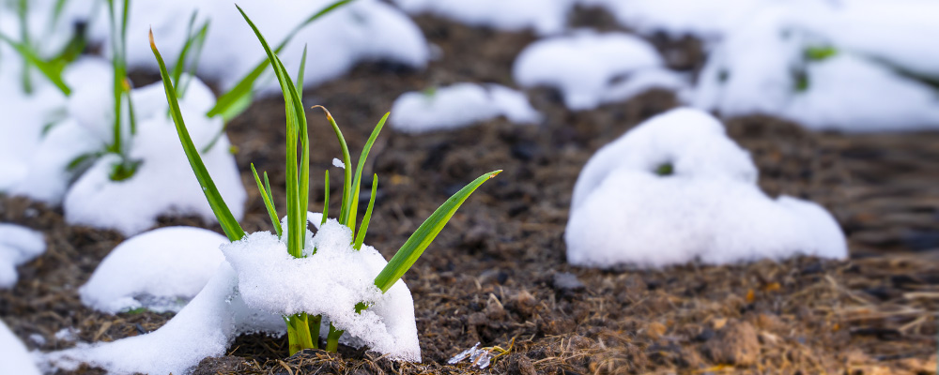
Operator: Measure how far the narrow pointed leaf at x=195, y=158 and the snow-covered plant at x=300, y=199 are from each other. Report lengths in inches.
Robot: The narrow pointed leaf at x=195, y=158 and the snow-covered plant at x=300, y=199 are 2.0 in apart.
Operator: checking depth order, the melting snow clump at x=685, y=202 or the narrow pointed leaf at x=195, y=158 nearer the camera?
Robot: From the camera's viewpoint, the closer of the melting snow clump at x=685, y=202 and the narrow pointed leaf at x=195, y=158 is the narrow pointed leaf.
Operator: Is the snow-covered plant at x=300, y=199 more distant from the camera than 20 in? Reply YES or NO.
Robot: NO
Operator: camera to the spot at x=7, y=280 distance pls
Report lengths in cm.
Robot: The depth of the spot at x=7, y=280 is 49.5 cm.
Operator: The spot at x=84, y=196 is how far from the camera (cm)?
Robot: In this image, the depth of the spot at x=84, y=196 is roughly 55.2 cm.
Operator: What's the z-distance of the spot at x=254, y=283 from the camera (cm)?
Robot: In camera coordinates, the spot at x=254, y=283 has a depth of 33.8 cm.
